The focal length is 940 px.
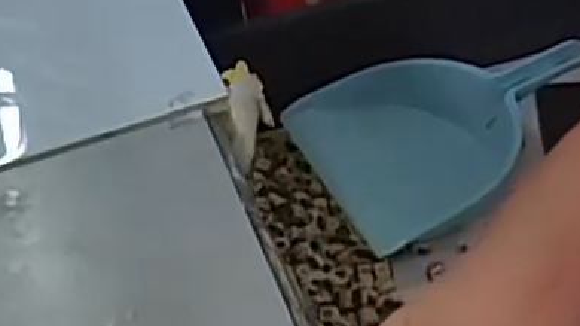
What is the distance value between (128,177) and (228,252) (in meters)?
0.059

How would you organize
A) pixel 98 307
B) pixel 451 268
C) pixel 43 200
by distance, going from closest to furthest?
pixel 98 307 < pixel 43 200 < pixel 451 268

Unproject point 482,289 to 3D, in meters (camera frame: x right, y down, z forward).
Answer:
(0.057, 0.038, 0.274)

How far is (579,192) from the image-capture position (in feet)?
0.984

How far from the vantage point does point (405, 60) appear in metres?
0.851

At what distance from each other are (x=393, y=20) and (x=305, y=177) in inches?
6.36

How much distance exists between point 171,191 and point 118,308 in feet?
0.186

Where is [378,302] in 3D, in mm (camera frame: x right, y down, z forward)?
(68, 107, 725)

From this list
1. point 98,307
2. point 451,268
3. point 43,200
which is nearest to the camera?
point 98,307

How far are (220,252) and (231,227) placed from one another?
1.2 cm

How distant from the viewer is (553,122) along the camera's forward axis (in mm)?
851

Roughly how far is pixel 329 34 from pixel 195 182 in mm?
461

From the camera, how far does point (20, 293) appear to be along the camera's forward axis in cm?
38.6

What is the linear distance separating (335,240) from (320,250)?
1.7 centimetres

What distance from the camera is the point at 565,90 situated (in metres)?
0.847

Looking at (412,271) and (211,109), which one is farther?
(412,271)

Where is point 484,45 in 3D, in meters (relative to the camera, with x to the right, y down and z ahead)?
(0.189, -0.115, 0.898)

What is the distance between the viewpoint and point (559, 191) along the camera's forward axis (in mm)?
303

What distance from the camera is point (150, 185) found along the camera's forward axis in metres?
0.403

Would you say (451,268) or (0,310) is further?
(451,268)

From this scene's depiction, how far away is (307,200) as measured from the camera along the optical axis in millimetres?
808

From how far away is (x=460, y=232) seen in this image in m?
0.755
